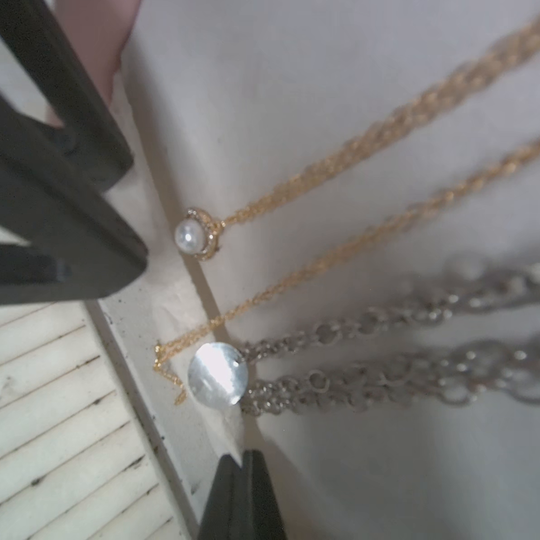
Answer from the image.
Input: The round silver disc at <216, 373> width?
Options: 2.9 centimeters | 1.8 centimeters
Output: 1.8 centimeters
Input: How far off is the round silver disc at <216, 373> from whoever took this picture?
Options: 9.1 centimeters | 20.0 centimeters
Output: 9.1 centimeters
